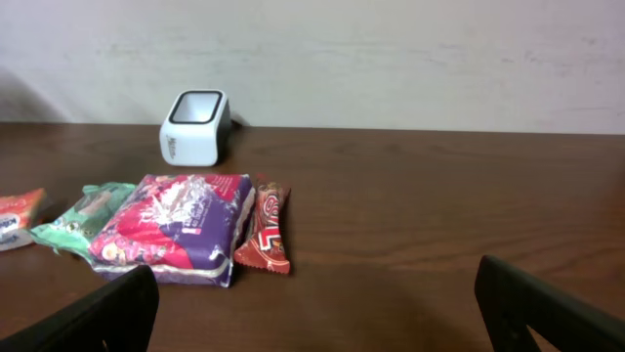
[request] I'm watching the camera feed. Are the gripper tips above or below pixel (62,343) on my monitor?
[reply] above
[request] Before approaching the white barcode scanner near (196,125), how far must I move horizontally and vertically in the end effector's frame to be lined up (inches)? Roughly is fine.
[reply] left 7 inches, then down 2 inches
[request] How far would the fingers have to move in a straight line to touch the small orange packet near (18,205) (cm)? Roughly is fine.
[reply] 41 centimetres
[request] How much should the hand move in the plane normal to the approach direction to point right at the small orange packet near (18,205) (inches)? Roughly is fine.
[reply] left 13 inches, then down 4 inches
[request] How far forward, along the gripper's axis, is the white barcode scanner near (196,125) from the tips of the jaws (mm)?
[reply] 377 millimetres
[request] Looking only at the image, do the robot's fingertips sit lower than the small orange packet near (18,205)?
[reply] yes
